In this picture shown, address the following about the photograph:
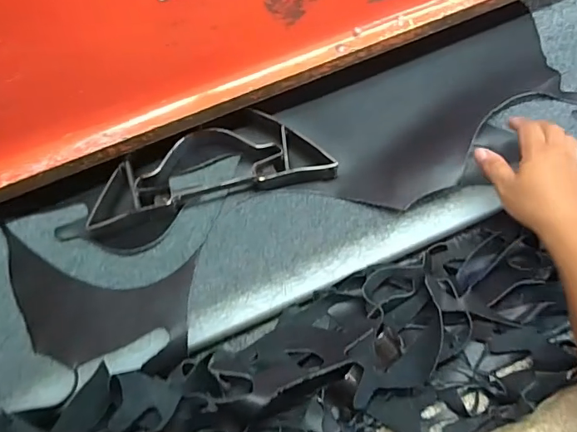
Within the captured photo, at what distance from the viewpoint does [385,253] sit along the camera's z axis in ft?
1.66

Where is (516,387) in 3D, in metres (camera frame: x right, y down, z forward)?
(0.217, 0.163, 0.449)

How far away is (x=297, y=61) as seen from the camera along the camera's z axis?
516 millimetres

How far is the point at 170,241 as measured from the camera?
511 mm

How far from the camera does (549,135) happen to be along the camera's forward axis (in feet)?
1.55

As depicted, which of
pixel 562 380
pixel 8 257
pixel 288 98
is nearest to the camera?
pixel 562 380

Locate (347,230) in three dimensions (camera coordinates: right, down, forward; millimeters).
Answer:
(65, 16, 514)

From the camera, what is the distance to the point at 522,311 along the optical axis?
48.7cm

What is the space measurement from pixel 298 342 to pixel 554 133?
1.107ft

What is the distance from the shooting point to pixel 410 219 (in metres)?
0.52

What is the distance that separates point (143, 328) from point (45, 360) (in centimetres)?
9.3

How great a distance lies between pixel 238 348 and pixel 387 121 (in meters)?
0.31

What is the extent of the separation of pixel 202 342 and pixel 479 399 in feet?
0.91

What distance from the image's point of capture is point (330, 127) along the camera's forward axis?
0.56 metres

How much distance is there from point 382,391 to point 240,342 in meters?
0.15

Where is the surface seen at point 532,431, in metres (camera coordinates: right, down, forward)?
(0.221, 0.195, 0.428)

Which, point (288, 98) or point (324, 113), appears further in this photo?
point (288, 98)

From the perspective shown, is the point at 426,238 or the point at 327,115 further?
the point at 327,115

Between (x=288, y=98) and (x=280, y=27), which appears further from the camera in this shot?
(x=288, y=98)

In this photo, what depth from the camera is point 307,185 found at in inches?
21.07

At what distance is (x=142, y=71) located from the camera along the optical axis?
46.7 centimetres

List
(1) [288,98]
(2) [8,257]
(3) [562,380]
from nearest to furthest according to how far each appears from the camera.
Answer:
1. (3) [562,380]
2. (2) [8,257]
3. (1) [288,98]

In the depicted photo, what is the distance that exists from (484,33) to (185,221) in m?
0.46
